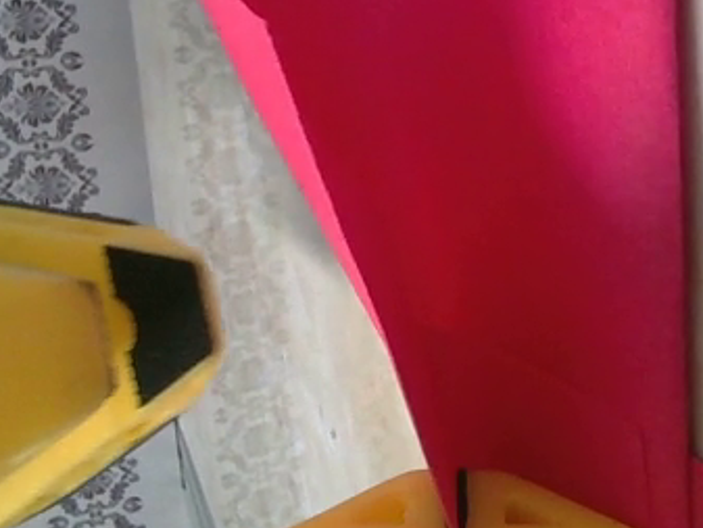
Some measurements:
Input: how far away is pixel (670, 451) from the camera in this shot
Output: 7.2 centimeters from the camera.
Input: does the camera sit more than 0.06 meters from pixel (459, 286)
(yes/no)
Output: Yes.
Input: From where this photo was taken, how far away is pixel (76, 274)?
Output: It's about 12.8 centimeters away.
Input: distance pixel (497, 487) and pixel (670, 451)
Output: About 2.0 centimeters apart.
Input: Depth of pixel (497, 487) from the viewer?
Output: That's 8.5 centimeters.
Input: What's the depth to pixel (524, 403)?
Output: Around 8.9 centimeters.
